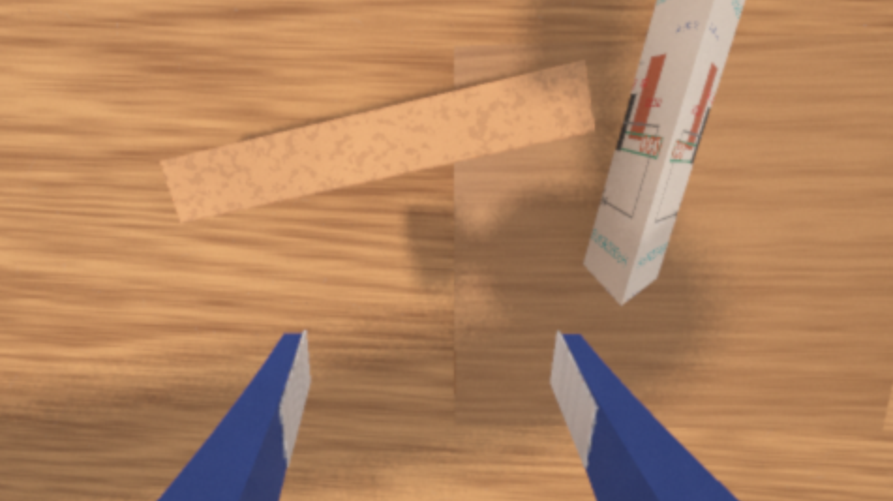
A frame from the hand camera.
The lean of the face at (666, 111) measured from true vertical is 0 deg.
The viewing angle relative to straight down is 17 deg.
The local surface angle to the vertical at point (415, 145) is 90 deg.
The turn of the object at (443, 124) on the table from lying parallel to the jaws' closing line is 13 deg.
